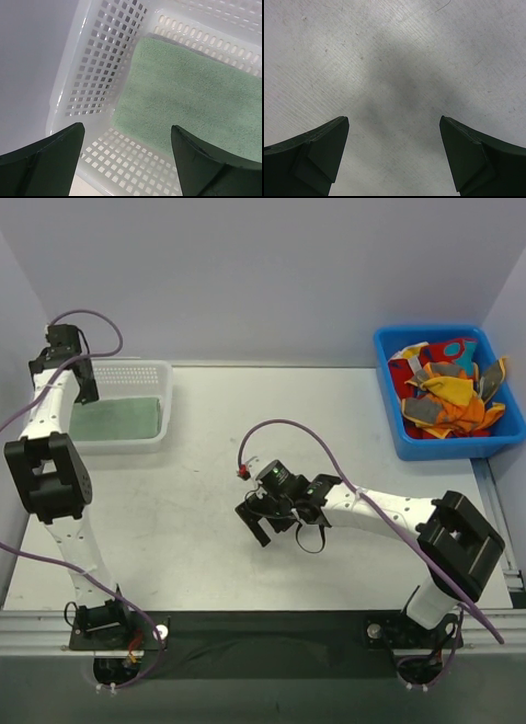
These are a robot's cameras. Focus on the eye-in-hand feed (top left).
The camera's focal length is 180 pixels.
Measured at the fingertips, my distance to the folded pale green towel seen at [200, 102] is 11.4 cm.
